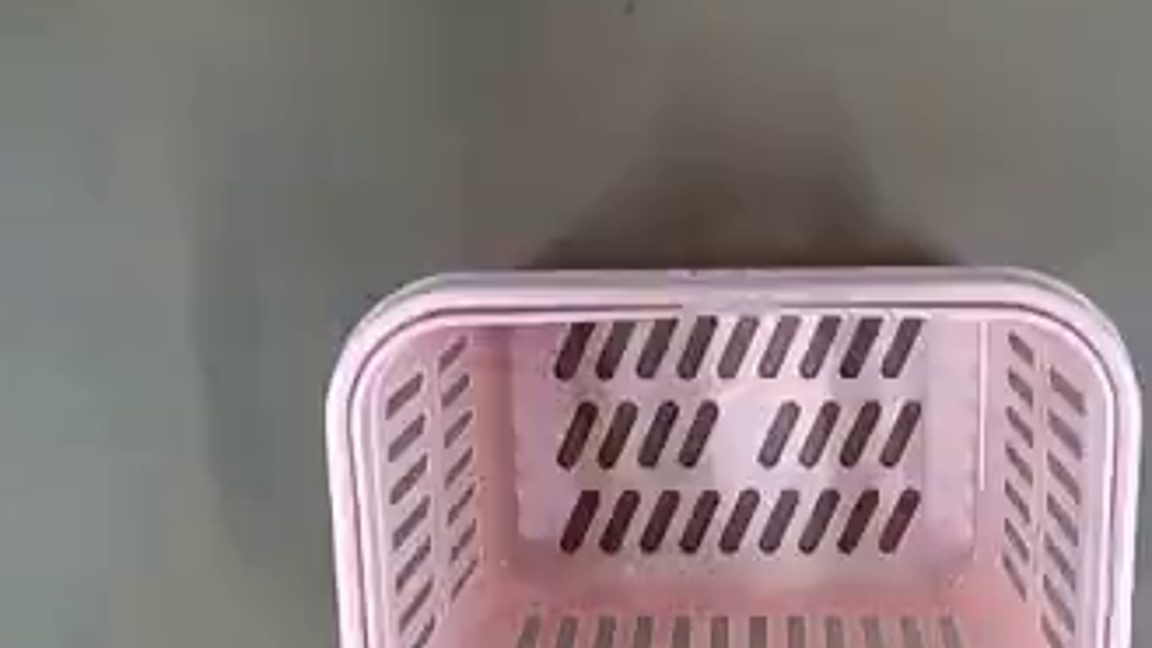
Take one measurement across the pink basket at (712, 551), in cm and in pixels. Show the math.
Physical size ≈ 27.5 cm
Opposite edges: (337, 549), (1132, 549)
Apparent size = 1132 − 337 = 795 px
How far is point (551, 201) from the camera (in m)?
0.60
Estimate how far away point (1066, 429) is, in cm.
50.1
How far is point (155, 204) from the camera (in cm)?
60.5
